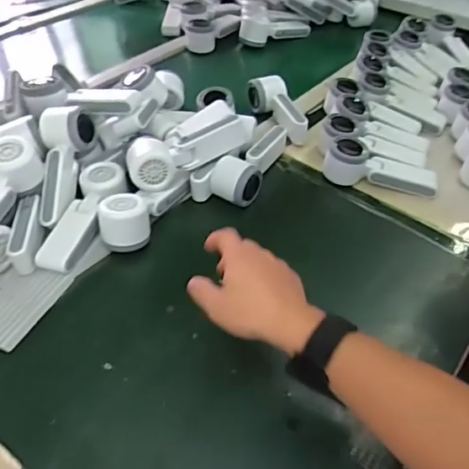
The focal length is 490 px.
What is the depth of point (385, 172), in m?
0.69
